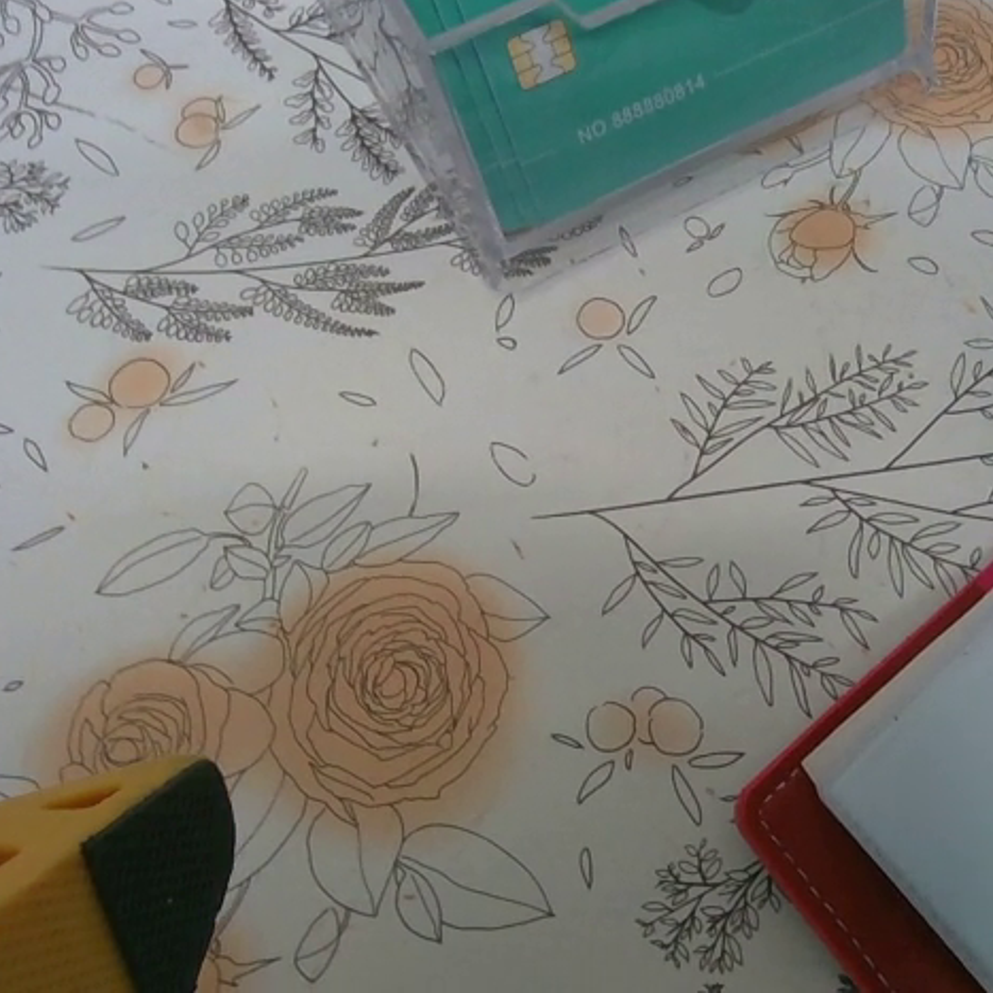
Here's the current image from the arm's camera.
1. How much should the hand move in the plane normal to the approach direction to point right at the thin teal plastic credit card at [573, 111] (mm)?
10 mm to the left, 68 mm up.
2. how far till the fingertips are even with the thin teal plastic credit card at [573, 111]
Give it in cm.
9.4 cm.
